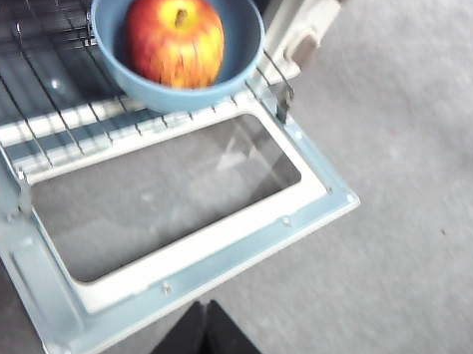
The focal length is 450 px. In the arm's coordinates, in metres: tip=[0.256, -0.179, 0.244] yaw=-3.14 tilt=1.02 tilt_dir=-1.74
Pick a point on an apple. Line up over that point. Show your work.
Apple: at (176, 37)
Going straight down, the gripper lands: below the image
Offset right in the image: about -0.002 m
Offset up in the image: about 0.243 m
Image right, in the arm's axes = (cos(yaw), sin(yaw)) = (cos(-3.14), sin(-3.14)) = (-1.000, -0.002)
Image up, in the arm's axes = (-sin(yaw), cos(yaw)) = (0.002, -1.000)
Move = offset right * image right + offset up * image up = -0.002 * (-1.000, -0.002) + 0.243 * (0.002, -1.000) = (0.002, -0.243) m
Goal = tip + move = (0.256, -0.179) + (0.002, -0.243) = (0.258, -0.422) m
Length of the move = sqrt(0.002^2 + (-0.243)^2) = 0.243 m
Lined up already (within 0.02 m)? 0.243 >= 0.02, so no
